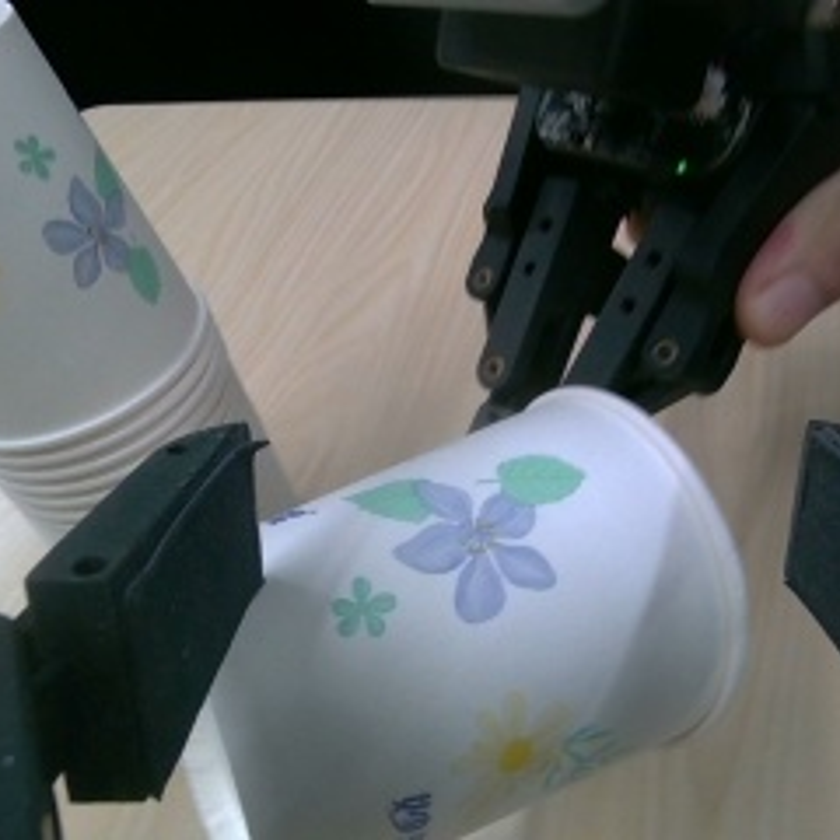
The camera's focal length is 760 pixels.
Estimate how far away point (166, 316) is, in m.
0.189
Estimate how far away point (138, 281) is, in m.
0.180
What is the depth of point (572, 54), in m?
0.117
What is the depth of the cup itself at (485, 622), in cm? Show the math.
Real size ≈ 7.1 cm
Opposite edges: (224, 740), (719, 518)
Size in the image = sqrt((719 - 224)^2 + (740 - 518)^2) = 543 px
Distance from the camera = focal length * real size / size in the image = 760 * 7.1 / 543 = 9.9 cm
